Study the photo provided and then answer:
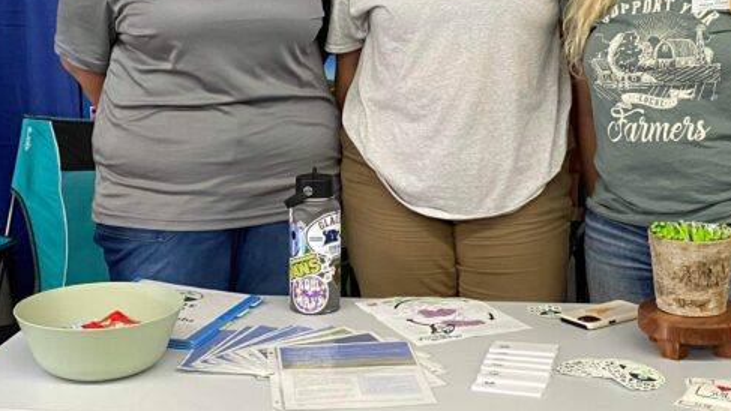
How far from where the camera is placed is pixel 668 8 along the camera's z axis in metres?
1.66

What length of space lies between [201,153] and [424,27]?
0.44 m

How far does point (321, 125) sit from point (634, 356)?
733mm

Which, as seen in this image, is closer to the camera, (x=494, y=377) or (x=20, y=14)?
(x=494, y=377)

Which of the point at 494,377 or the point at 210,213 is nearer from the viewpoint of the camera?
the point at 494,377

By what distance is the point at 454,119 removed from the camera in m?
1.76

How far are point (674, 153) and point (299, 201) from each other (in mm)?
593

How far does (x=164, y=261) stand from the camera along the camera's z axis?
1.89 metres

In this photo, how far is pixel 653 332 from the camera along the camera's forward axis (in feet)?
4.73

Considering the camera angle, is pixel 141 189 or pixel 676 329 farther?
pixel 141 189

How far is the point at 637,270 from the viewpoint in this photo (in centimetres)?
176

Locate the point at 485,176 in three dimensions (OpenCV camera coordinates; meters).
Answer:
(0.20, -0.05, 1.79)

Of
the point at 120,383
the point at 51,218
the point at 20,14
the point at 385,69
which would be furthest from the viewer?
the point at 20,14

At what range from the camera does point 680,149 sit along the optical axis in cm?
166

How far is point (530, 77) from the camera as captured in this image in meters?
1.79

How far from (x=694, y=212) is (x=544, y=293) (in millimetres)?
340

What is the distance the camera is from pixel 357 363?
1446 mm

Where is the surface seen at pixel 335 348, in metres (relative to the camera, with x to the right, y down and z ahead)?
(-0.04, 0.20, 1.50)

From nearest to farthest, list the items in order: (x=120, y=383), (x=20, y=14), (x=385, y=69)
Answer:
1. (x=120, y=383)
2. (x=385, y=69)
3. (x=20, y=14)

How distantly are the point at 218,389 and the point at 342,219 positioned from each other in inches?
25.8

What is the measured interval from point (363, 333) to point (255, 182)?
43 cm

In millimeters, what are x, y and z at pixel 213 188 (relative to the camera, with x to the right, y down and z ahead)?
(-264, -31, 1863)

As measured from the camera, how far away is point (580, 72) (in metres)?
1.79
